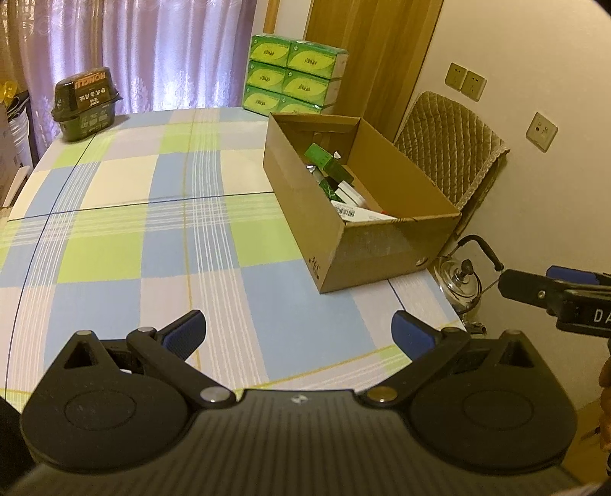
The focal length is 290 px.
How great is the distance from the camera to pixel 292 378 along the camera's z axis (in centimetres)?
30.3

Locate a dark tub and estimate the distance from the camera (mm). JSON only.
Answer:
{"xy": [86, 103], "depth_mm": 505}

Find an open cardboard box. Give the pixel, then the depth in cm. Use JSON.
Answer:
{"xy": [386, 244], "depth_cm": 35.7}

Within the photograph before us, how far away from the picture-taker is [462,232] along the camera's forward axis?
2.908ft

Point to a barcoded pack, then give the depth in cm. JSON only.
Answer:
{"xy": [349, 212], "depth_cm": 42.7}

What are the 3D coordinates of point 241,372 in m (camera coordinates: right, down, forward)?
(-0.066, 0.147, 0.296)

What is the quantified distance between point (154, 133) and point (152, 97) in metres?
1.058

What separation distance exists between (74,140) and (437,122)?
113.0 centimetres

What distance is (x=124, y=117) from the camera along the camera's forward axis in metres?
0.680

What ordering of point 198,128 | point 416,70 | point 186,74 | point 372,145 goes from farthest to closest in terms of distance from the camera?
point 186,74 > point 416,70 > point 198,128 > point 372,145

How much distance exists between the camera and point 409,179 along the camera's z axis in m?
0.475

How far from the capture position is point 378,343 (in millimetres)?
353

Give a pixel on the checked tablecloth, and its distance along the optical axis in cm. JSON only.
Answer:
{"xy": [153, 214], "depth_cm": 44.3}

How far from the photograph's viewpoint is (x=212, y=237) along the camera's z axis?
43.2 centimetres

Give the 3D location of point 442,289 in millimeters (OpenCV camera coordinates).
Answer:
(384, 123, 689)

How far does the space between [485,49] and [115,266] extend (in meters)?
1.134

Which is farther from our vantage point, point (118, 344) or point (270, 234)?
point (270, 234)

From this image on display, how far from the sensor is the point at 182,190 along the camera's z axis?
1.641ft

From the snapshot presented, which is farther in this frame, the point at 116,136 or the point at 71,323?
the point at 116,136

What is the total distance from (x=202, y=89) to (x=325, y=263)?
61.29 inches

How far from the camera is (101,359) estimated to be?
65 mm
